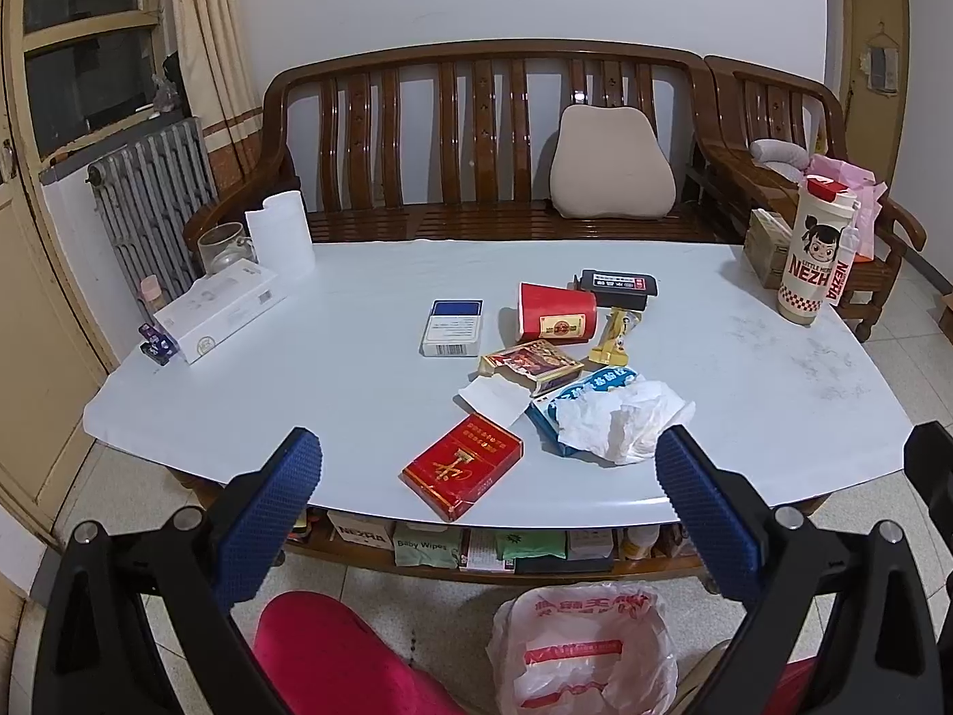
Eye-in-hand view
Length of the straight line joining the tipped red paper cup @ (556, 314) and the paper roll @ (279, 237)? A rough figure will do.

Roughly 43 cm.

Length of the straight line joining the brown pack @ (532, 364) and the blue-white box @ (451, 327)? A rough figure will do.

Roughly 12 cm.

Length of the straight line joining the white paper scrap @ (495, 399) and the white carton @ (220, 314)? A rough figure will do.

Roughly 39 cm.

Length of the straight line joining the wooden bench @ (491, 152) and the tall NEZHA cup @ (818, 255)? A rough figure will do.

Roughly 117 cm.

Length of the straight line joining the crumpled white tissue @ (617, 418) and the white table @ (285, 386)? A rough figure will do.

Roughly 35 cm.

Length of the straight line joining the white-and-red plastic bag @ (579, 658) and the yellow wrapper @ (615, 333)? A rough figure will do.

Roughly 60 cm.

